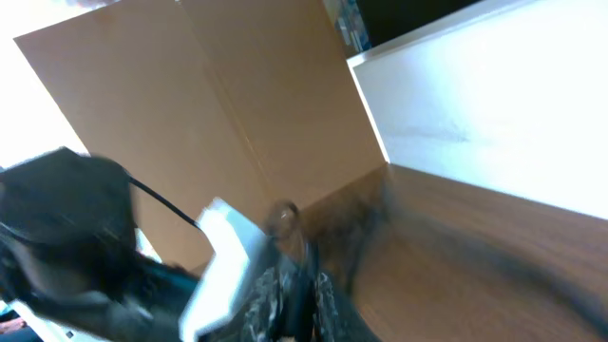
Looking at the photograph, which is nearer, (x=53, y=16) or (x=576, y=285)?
(x=576, y=285)

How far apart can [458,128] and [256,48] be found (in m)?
0.60

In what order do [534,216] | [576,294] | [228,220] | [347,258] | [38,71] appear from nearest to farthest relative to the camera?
1. [228,220]
2. [576,294]
3. [534,216]
4. [347,258]
5. [38,71]

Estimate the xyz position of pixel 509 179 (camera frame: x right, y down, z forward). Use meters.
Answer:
(0.433, 0.018, 0.636)

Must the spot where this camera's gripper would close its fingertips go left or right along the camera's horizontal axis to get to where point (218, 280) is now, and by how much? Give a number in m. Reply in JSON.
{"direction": "left", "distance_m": 0.044}

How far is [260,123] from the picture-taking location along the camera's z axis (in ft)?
3.15

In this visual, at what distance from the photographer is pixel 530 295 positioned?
1.416 feet

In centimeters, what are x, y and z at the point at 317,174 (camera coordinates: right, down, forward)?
(5.6, 1.3, 104.5)

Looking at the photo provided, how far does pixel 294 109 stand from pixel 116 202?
2.812ft

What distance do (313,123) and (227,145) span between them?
0.29 meters

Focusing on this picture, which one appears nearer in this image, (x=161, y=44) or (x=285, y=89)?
(x=161, y=44)

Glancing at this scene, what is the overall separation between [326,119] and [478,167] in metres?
0.48

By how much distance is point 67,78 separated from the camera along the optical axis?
79.0cm

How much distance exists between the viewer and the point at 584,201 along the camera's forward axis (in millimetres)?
514

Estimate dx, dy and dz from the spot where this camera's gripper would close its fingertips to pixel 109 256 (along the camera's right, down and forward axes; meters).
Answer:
(-0.097, 0.009, 0.061)

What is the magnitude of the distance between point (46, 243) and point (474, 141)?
2.439ft

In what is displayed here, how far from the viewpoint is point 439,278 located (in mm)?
529

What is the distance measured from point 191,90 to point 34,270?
811mm

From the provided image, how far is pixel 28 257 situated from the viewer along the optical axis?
0.14 m

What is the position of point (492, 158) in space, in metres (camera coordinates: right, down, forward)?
(0.408, -0.026, 0.653)

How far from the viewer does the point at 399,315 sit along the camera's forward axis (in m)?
0.49

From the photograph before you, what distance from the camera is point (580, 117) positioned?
18.13 inches

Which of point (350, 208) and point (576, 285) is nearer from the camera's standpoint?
point (576, 285)

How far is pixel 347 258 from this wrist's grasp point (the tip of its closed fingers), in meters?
0.63

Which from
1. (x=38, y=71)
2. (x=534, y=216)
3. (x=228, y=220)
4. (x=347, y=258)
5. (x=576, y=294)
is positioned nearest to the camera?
(x=228, y=220)

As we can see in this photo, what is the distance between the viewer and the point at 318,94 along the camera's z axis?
3.290 feet

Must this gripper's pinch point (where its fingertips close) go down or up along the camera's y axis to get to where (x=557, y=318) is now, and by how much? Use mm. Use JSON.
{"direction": "down", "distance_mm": 154}
